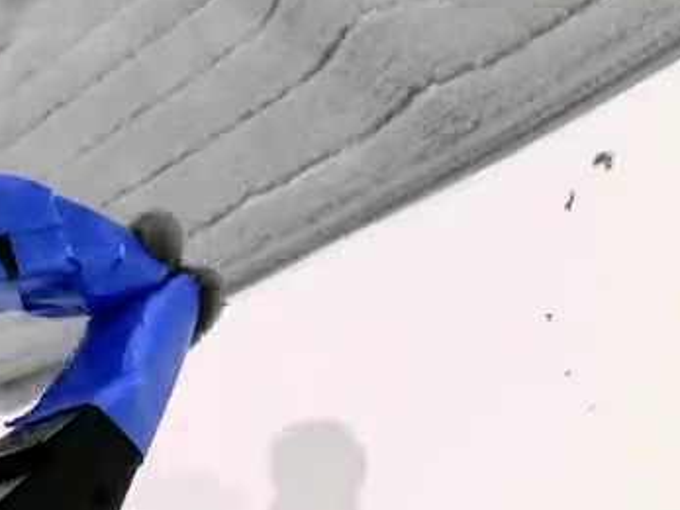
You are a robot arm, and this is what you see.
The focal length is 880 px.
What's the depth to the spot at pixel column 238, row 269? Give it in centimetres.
Approximately 20 cm
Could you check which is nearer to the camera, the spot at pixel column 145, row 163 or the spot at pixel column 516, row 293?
The spot at pixel column 516, row 293
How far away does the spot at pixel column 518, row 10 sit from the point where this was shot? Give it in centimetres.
Approximately 17 cm
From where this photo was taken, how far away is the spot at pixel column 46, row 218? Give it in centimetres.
Approximately 11 cm
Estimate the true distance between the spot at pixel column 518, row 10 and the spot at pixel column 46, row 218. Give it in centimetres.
Approximately 11 cm
